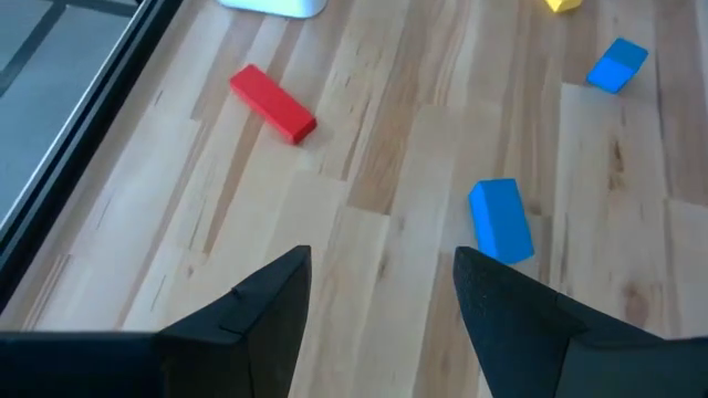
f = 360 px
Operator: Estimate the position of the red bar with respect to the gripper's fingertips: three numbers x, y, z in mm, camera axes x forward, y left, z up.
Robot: [216, 86, 108]
